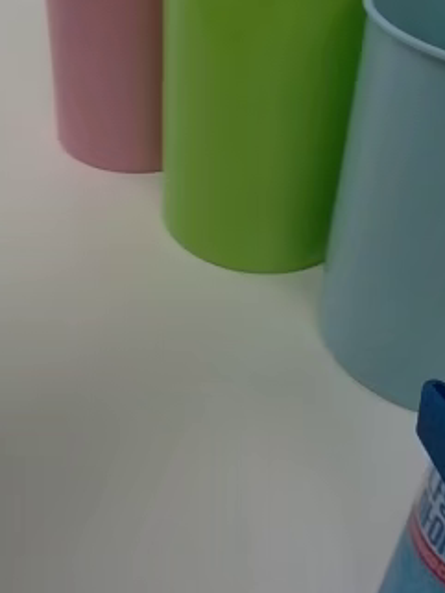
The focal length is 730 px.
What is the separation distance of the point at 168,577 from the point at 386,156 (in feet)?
0.769

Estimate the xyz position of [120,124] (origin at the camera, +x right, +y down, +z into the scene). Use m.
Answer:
(-0.085, -0.144, 0.594)

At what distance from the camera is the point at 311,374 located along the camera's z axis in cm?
47.1

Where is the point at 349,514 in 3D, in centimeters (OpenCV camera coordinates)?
(6.5, 11.2, 40.2)

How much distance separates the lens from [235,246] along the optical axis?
1.721 ft

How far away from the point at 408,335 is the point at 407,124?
12.6 centimetres

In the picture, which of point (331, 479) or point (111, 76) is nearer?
point (331, 479)

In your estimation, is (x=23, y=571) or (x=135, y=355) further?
(x=135, y=355)

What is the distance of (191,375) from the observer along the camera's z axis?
46.2 cm

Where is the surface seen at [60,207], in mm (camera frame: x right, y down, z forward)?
(-132, -72, 579)

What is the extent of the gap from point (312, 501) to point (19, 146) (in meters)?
0.415

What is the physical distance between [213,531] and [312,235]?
223mm

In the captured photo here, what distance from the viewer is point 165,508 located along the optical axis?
39.3cm

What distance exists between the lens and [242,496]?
0.403 m

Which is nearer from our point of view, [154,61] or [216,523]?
[216,523]

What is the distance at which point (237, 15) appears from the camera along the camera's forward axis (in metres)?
0.406

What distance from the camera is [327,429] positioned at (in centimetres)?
44.1

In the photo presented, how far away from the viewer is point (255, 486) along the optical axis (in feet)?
1.341

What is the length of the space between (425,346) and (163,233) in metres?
0.226

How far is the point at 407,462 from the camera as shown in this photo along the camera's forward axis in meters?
0.428

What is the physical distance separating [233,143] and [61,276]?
158 millimetres
